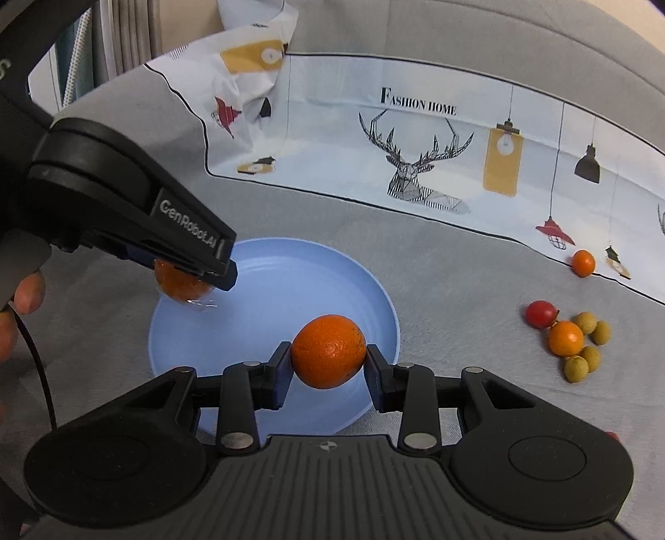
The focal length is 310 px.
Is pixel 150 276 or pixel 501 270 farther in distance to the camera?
pixel 501 270

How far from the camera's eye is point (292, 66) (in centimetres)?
45.3

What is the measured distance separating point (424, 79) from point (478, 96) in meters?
0.09

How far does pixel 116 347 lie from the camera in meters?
0.22

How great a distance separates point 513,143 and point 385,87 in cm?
22.9

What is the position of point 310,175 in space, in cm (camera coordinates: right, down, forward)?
(-2.9, -15.5, 44.9)

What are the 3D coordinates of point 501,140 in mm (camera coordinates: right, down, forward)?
(277, -222, 412)

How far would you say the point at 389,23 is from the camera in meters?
0.38

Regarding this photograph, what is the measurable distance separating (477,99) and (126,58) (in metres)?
0.85

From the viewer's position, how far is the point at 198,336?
237 millimetres

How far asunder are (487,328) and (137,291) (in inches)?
13.35

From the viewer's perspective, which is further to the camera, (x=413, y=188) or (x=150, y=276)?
(x=413, y=188)

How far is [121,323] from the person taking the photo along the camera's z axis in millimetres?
236

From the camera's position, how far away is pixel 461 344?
252mm

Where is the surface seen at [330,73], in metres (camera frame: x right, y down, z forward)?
(0.000, -0.348, 0.448)

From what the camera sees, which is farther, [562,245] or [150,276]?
[562,245]

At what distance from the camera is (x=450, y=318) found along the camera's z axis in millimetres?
273

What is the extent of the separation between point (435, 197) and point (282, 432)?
0.37 m

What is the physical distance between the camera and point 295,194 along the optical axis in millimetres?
409

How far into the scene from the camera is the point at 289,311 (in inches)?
10.38

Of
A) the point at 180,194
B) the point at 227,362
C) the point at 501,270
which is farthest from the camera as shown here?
the point at 501,270

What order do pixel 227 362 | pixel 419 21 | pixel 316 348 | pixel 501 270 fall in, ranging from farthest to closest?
pixel 419 21 > pixel 501 270 > pixel 227 362 > pixel 316 348

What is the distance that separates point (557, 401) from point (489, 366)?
0.257 ft
